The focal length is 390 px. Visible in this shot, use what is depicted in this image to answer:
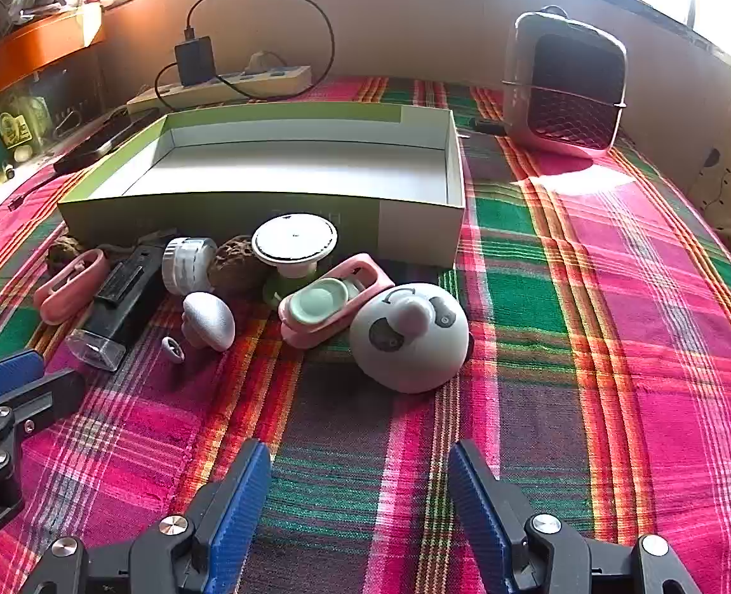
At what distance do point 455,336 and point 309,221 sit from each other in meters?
0.075

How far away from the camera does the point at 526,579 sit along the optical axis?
0.055 m

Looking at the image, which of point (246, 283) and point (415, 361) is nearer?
point (415, 361)

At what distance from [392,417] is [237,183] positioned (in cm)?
19.5

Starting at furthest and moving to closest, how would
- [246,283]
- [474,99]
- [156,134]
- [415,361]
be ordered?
[474,99]
[156,134]
[246,283]
[415,361]

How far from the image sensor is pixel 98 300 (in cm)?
14.3

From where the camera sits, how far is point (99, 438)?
0.119 m

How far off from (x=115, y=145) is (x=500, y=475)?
0.456 metres

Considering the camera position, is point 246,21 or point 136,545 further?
point 246,21

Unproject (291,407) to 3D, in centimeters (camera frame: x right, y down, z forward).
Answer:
(-2.7, 3.9, 13.3)

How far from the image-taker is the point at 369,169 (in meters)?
0.260

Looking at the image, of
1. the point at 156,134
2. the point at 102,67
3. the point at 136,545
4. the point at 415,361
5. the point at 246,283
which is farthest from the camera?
the point at 102,67

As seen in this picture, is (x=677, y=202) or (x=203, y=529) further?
(x=677, y=202)

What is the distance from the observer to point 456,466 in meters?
0.101

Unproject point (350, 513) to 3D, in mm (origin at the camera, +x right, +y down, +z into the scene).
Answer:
(-4, 66, 106)

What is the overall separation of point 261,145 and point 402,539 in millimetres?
293

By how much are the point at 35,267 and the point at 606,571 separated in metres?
0.326

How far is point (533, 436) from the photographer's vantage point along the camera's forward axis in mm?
125

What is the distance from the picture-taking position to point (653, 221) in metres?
0.250

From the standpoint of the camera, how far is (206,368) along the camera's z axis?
145 mm

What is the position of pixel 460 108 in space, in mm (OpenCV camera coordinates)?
(108, -219, 402)

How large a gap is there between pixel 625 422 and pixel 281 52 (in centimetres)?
60.1

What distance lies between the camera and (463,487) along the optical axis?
0.094m
